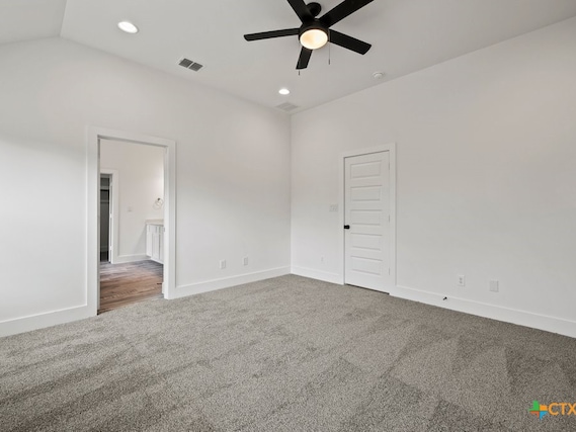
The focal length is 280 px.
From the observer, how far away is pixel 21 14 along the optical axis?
2515 mm

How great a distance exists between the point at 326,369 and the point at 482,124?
124 inches

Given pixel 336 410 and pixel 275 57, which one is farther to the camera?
pixel 275 57

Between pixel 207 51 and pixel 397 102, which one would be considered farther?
pixel 397 102

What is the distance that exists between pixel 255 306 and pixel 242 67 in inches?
122

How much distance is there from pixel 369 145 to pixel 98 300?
4.19 m

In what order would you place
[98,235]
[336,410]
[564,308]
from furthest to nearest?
[98,235] > [564,308] > [336,410]

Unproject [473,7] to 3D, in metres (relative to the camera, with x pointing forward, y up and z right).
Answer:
(2.49, 1.91, 1.70)

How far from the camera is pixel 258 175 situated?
4.94m

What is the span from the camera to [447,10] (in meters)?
2.54

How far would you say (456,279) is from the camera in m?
3.37

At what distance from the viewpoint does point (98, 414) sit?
66.5 inches

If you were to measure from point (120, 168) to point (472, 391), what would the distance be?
739 centimetres

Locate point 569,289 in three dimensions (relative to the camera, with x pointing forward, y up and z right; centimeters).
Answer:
(265, -73, 278)

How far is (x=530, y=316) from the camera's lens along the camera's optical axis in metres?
2.85

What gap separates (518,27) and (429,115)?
1141mm

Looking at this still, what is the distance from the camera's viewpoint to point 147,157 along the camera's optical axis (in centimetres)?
705

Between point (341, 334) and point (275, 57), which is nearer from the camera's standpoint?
point (341, 334)

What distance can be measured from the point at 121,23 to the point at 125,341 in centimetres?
311

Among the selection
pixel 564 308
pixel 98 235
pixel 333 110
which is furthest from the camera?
pixel 333 110

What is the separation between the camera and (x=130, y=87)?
3.55 meters

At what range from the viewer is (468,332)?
273 centimetres

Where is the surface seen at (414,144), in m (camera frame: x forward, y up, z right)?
(3.74, 0.98, 1.73)
